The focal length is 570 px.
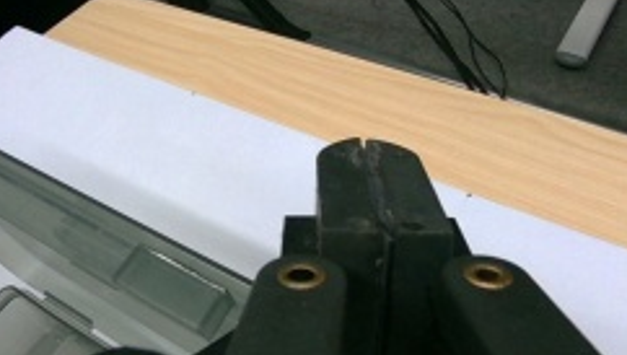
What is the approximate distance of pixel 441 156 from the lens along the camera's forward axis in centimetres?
35.3

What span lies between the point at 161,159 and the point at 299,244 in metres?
0.283

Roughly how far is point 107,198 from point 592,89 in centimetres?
116.6

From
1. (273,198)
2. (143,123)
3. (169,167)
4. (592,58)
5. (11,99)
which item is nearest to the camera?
(273,198)

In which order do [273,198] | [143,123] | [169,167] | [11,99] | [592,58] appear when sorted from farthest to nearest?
[592,58]
[11,99]
[143,123]
[169,167]
[273,198]

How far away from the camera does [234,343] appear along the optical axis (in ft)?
0.200

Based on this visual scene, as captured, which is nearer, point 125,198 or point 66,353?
point 66,353

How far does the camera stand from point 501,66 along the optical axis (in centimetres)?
129.8

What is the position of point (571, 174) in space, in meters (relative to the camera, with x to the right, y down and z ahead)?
(0.153, -0.002, 0.333)

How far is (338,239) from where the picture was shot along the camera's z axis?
80 millimetres

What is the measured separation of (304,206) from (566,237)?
0.450 ft

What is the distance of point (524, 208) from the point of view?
323mm

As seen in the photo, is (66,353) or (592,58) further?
(592,58)

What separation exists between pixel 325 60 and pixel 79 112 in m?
0.181

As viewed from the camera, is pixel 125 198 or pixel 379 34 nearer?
pixel 125 198

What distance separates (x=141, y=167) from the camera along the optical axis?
0.352 m

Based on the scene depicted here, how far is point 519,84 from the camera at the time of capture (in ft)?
4.126

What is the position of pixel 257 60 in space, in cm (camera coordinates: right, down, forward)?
(-4.3, -9.1, 43.6)

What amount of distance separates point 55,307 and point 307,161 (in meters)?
0.155

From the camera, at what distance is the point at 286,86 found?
41.2cm

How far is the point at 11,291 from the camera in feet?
0.842

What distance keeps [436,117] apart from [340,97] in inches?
2.73

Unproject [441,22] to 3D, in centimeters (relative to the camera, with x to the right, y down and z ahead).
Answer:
(32.7, -39.7, 141.6)
